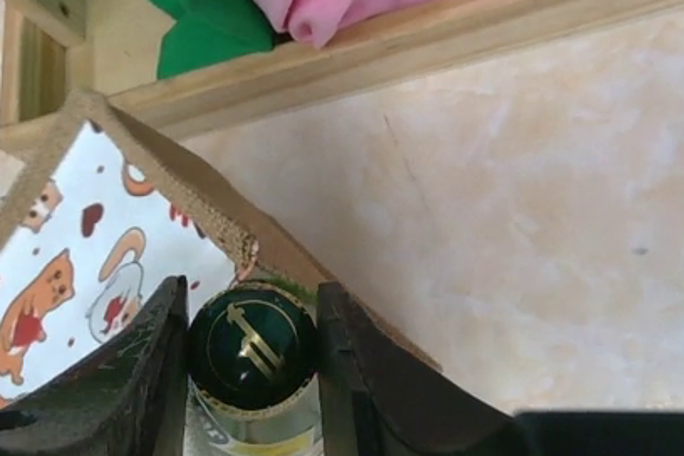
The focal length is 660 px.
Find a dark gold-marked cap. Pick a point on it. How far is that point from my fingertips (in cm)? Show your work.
Where the fingertips would meet: pixel (261, 290), depth ≈ 14.9 cm
Dark gold-marked cap: pixel (253, 331), depth ≈ 12.9 cm
Ahead = object depth − fingertip depth = 12.9 − 14.9 = -2.0 cm
Right of the fingertips ≈ -0.1 cm
Down from the fingertips ≈ 0.5 cm
Total distance = √(ahead² + right² + down²) = √((-2.0)² + (-0.1)² + 0.5²) = 2.1 cm
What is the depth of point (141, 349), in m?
0.097
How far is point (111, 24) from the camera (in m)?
0.476
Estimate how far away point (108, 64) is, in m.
0.466
